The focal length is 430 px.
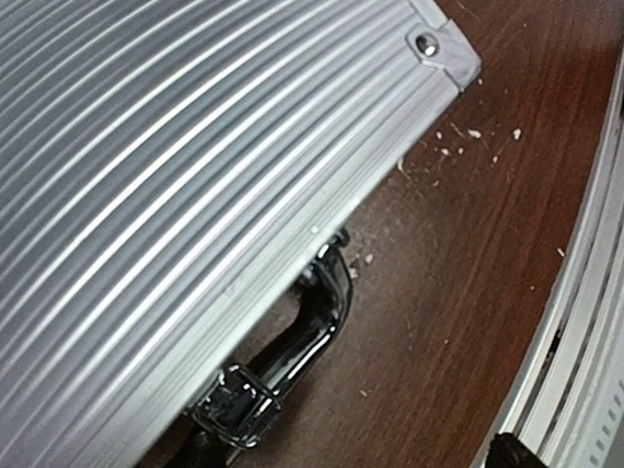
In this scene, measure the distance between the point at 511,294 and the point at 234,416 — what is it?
13.7 centimetres

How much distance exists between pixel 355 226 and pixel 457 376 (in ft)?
0.26

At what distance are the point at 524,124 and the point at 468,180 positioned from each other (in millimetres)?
58

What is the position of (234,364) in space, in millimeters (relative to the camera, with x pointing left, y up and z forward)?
(22, -36, 112)

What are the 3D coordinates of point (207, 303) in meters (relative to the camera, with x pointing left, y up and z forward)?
(0.017, -0.011, 0.066)

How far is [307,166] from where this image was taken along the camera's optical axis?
0.246 feet

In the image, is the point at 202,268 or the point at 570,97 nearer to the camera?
the point at 202,268

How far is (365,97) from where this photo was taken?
0.08 meters

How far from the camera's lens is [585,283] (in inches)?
8.30

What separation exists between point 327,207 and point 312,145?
0.45 inches

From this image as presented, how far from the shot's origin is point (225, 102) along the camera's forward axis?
69mm

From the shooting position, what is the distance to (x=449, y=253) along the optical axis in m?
0.17

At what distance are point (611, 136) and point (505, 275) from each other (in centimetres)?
16.2

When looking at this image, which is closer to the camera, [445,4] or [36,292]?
[36,292]

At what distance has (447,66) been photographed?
9.1 centimetres

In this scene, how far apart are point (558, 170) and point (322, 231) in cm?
19.2

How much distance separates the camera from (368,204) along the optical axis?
15.4cm

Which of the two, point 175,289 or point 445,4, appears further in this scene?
point 445,4

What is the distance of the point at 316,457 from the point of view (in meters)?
0.14

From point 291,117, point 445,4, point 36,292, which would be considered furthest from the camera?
point 445,4

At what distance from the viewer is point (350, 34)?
0.08 m

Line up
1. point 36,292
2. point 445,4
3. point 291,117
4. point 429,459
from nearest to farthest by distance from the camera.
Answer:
point 36,292 < point 291,117 < point 429,459 < point 445,4

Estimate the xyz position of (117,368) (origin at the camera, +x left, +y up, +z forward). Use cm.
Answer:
(3.0, -2.0, 5.9)
